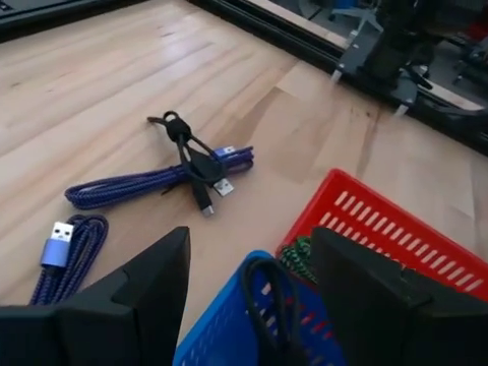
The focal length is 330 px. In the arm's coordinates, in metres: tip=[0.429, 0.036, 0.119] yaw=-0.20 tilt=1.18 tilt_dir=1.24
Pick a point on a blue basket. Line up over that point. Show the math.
Blue basket: at (219, 344)
Going straight down, the gripper lands at: (204, 324)
Error right in the image ≈ 0.024 m
Error up in the image ≈ 0.014 m, after correcting for the viewing angle (in raw pixels, the point is below the landing spot)
Image right, in the arm's axes = (cos(yaw), sin(yaw)) = (cos(-0.20), sin(-0.20)) = (0.980, -0.199)
Image up, in the arm's axes = (-sin(yaw), cos(yaw)) = (0.199, 0.980)
Move = error right × image right + error up × image up = 0.024 × (0.980, -0.199) + 0.014 × (0.199, 0.980) = (0.026, 0.009) m
Goal = tip + move = (0.429, 0.036) + (0.026, 0.009) = (0.455, 0.045) m
Distance to move = √(0.026² + 0.009²) = 0.028 m
Lined up before the move (within 0.02 m)? 0.028 ≥ 0.02, so no
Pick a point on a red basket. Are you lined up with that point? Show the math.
Red basket: at (348, 208)
Going straight down, the gripper lands at: (204, 324)
Error right in the image ≈ 0.118 m
Error up in the image ≈ 0.114 m
Image right, in the arm's axes = (cos(yaw), sin(yaw)) = (cos(-0.20), sin(-0.20)) = (0.980, -0.199)
Image up, in the arm's axes = (-sin(yaw), cos(yaw)) = (0.199, 0.980)
Move = error right × image right + error up × image up = 0.118 × (0.980, -0.199) + 0.114 × (0.199, 0.980) = (0.138, 0.088) m
Goal = tip + move = (0.429, 0.036) + (0.138, 0.088) = (0.567, 0.124) m
Distance to move = √(0.138² + 0.088²) = 0.164 m
Lined up (within 0.02 m)? 0.164 ≥ 0.02, so no
